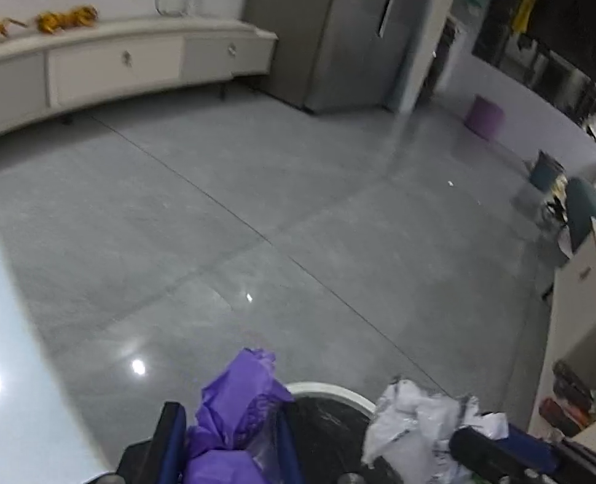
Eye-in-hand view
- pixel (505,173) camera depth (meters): 2.58
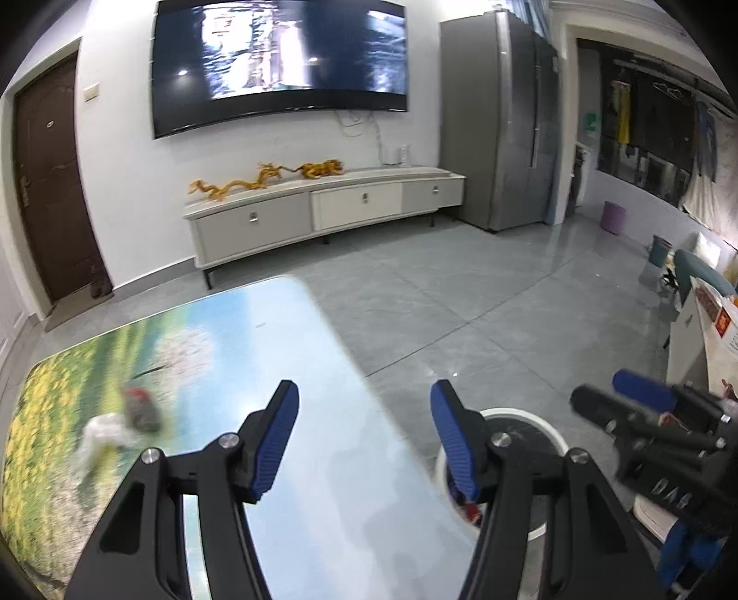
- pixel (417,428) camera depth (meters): 0.70
